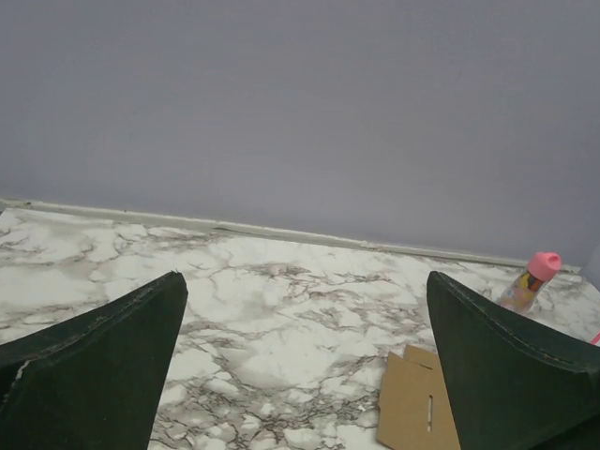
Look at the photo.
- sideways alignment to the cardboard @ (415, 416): right by 12 cm
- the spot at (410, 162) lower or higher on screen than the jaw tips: higher
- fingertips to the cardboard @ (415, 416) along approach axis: 6 cm
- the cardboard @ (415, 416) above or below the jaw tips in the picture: below
